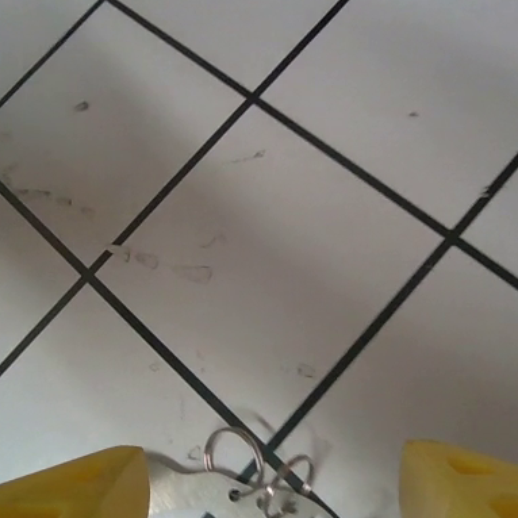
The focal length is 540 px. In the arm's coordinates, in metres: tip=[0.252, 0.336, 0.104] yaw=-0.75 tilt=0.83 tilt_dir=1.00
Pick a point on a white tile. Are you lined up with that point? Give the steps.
White tile: pixel (440, 69)
Spot straight below the gripper: (324, 470)
Offset right in the image ≈ 0.054 m
Offset up in the image ≈ 0.149 m
Image right, in the arm's axes = (cos(yaw), sin(yaw)) = (cos(-0.75), sin(-0.75)) = (0.732, -0.682)
Image up, in the arm's axes = (-sin(yaw), cos(yaw)) = (0.682, 0.732)
Move = offset right · image right + offset up · image up = 0.054 · (0.732, -0.682) + 0.149 · (0.682, 0.732) = (0.141, 0.072) m
Goal = tip + move = (0.252, 0.336) + (0.141, 0.072) = (0.393, 0.408) m
Length of the move = √(0.141² + 0.072²) = 0.158 m
Lined up (within 0.02 m)? 0.158 ≥ 0.02, so no
